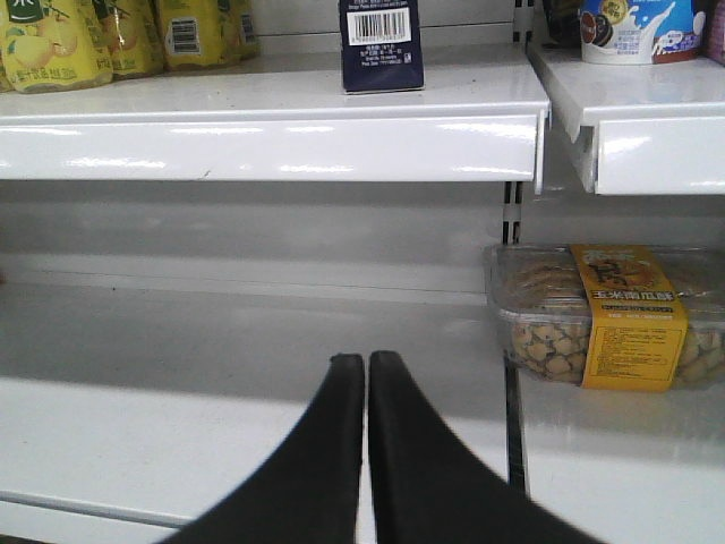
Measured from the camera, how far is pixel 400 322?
0.66 m

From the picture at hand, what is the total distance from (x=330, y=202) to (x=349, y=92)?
1.210 ft

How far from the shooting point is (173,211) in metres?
0.72

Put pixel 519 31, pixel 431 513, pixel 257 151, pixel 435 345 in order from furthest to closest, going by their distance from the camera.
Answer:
pixel 435 345 → pixel 519 31 → pixel 257 151 → pixel 431 513

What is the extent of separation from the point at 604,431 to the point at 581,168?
32.0cm

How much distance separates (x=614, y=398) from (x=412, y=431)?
48.9 cm

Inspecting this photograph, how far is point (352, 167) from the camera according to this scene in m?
0.26

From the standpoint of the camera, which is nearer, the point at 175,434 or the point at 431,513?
the point at 431,513

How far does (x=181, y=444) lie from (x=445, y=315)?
1.058 feet

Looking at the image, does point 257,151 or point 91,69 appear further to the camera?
point 91,69

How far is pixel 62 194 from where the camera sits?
0.75 metres

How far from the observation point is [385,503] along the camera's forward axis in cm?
8.1

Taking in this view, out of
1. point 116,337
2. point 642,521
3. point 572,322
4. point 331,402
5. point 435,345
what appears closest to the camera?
point 331,402

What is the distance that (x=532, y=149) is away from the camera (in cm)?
24.1

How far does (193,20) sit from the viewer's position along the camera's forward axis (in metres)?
0.48

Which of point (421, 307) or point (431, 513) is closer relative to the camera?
point (431, 513)

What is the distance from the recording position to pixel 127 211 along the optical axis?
0.74 metres

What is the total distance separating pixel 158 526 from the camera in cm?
42.1

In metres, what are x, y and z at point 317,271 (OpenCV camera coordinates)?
(-0.058, 0.022, 0.710)

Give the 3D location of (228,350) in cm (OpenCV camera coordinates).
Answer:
(-15.2, 10.9, 63.0)

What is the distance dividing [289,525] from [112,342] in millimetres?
672

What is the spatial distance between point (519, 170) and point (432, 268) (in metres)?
0.43

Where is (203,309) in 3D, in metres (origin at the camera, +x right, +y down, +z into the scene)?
(-0.205, 0.072, 0.720)
